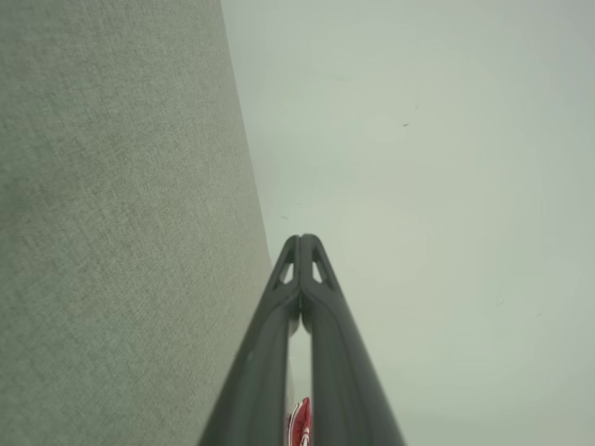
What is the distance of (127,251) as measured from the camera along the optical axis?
0.647ft

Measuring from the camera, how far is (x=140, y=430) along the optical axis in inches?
7.71

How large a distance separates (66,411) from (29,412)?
0.020 meters

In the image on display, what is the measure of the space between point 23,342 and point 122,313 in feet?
0.196

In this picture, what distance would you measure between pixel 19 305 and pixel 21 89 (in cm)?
10.1

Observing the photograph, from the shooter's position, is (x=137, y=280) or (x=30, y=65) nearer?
(x=30, y=65)

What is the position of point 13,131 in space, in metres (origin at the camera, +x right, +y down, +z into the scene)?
(-0.129, -0.042, 0.132)

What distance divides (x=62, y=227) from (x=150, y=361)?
0.372 feet

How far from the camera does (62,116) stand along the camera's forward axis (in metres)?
0.159

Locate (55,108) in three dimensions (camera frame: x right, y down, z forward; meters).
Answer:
(-0.127, -0.060, 0.155)

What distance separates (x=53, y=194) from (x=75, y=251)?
0.104ft

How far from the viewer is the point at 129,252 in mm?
199

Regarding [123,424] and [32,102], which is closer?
[32,102]

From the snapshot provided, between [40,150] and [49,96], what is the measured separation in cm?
3.0

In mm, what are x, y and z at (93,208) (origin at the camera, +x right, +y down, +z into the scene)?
(-120, -9, 175)

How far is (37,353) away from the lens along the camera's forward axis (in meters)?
0.136

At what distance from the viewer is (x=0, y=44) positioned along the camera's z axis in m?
0.128

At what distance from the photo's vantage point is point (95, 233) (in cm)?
17.4

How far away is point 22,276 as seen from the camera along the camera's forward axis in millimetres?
132

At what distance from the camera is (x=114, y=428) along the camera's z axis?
17.5 centimetres
